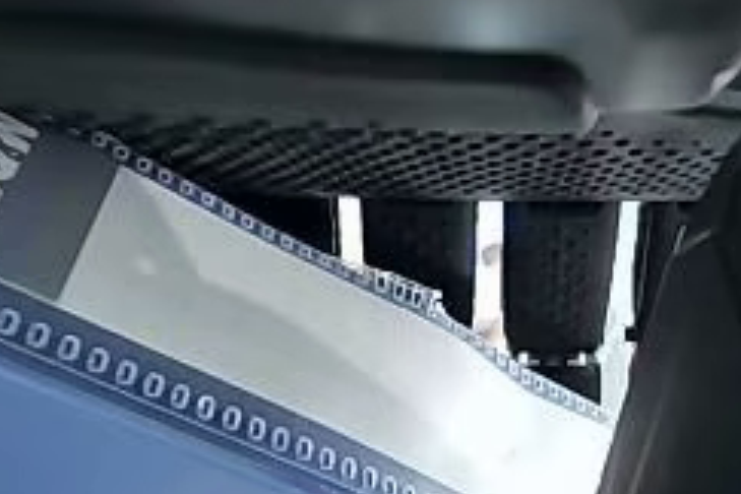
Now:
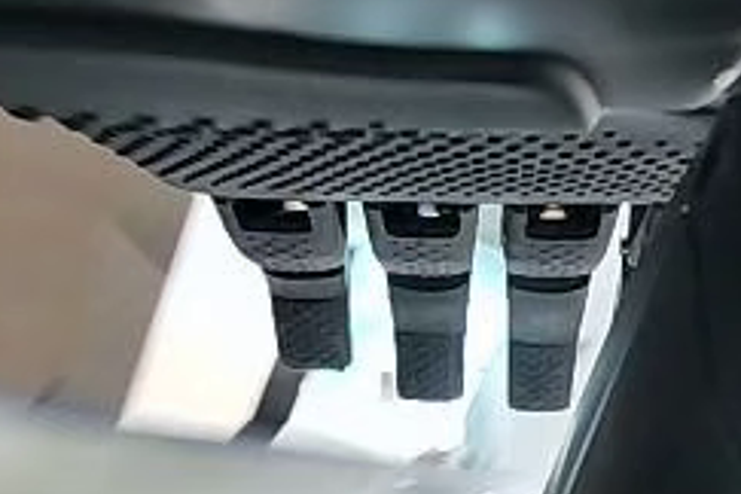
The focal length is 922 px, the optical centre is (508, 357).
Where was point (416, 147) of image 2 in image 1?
on the gripper
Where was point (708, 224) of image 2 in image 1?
on the gripper
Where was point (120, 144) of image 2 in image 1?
on the gripper
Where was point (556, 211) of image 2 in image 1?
on the gripper
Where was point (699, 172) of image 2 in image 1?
on the gripper
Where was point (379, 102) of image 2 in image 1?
on the gripper
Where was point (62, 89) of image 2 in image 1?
on the gripper
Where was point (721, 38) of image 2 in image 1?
on the gripper
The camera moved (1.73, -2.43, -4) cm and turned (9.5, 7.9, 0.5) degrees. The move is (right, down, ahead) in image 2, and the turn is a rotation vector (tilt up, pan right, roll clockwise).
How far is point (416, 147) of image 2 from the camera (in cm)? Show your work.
In image 1: it moves with the camera, so can't triangulate
Depth by eye ≈ 8.2 cm
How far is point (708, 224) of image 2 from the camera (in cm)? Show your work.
In image 1: it moves with the camera, so can't triangulate
Depth by eye ≈ 6.6 cm
